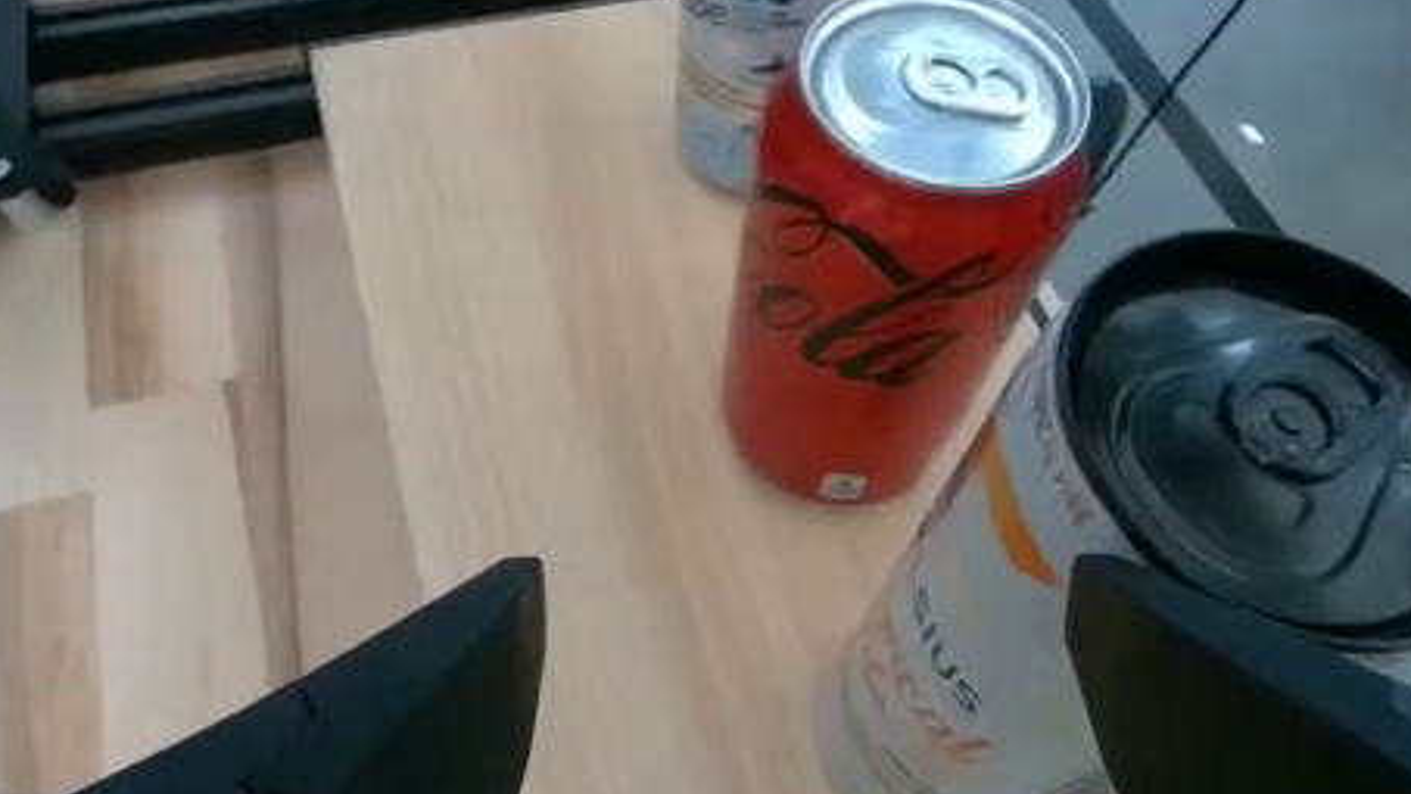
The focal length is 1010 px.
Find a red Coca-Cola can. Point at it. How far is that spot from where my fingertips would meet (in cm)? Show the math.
Where the fingertips would meet: pixel (819, 592), depth ≈ 10.9 cm
Red Coca-Cola can: pixel (904, 225), depth ≈ 17.8 cm
Forward = object depth − fingertip depth = 17.8 − 10.9 = 6.9 cm
Right of the fingertips ≈ 2.2 cm
Down from the fingertips ≈ -5.3 cm
Distance = √(forward² + right² + down²) = √(6.9² + 2.2² + (-5.3)²) = 9.0 cm
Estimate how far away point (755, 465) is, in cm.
27.4
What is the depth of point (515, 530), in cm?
26.6
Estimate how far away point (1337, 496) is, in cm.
11.1
